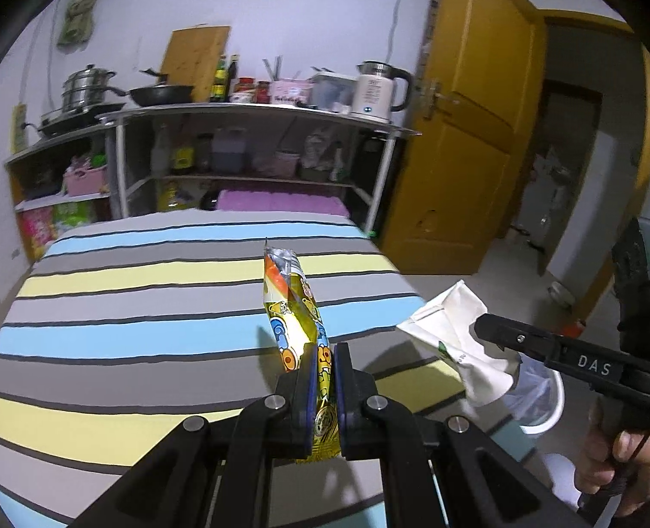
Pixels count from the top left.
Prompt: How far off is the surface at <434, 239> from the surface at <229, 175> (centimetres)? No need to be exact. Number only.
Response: 106

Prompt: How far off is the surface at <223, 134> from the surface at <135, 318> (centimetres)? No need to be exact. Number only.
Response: 104

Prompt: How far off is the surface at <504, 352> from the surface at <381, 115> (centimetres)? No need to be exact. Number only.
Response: 90

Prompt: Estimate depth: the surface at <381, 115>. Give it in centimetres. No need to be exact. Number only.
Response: 82

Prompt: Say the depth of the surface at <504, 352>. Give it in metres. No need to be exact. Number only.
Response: 0.16

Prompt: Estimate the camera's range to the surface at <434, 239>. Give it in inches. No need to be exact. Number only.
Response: 51

